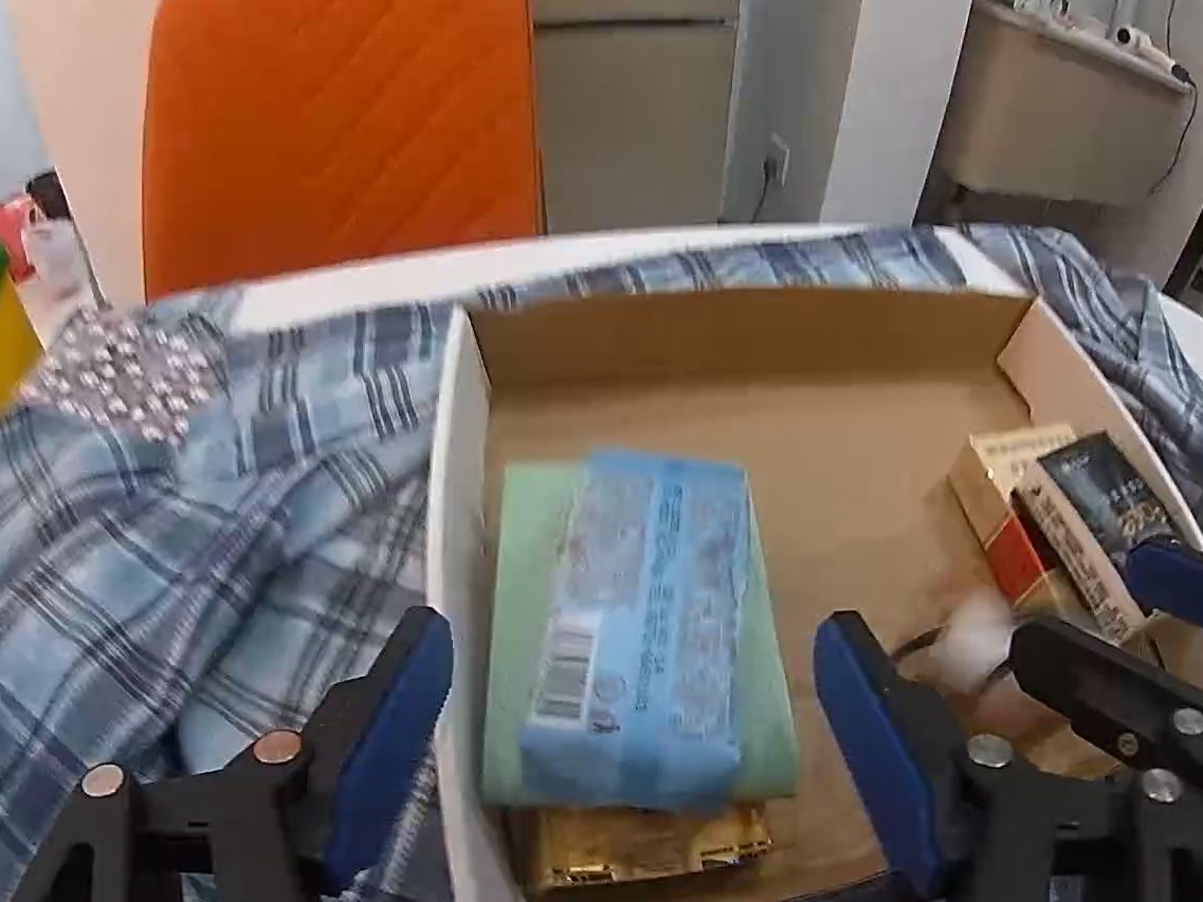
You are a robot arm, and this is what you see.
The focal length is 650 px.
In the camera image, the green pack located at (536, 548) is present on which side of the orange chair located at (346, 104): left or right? right
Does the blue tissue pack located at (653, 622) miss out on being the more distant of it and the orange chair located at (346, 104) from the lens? yes
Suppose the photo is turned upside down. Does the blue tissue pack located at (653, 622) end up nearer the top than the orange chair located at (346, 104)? yes
